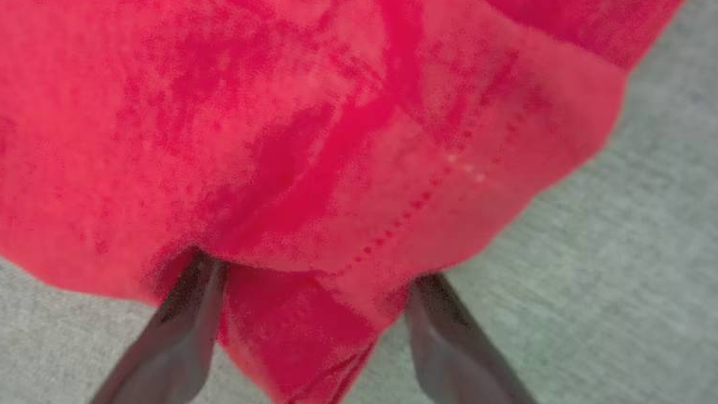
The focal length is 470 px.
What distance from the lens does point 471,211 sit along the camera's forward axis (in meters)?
0.087

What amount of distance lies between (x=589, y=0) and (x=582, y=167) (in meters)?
0.028

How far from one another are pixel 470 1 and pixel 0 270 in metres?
0.116

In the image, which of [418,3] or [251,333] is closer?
[418,3]

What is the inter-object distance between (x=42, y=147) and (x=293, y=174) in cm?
5.1

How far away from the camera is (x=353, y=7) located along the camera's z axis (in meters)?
0.078

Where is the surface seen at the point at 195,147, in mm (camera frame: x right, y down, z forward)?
(-30, -10, 83)

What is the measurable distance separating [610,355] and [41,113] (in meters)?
0.125

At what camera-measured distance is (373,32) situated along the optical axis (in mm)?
79

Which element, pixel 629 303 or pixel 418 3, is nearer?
pixel 418 3

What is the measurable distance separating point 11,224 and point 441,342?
89 millimetres

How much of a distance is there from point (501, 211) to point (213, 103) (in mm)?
56

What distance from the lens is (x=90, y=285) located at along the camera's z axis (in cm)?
9.2

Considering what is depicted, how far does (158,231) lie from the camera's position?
0.287 feet

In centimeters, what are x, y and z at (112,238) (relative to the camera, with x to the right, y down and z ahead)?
(-5.0, 0.7, 8.8)

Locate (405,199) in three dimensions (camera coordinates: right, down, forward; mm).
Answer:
(8, 0, 85)

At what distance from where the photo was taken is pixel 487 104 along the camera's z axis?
0.266 feet

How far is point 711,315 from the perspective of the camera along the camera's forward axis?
0.316ft

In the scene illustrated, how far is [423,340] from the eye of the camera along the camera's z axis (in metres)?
0.086

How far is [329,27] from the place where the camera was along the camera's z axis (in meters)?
0.079
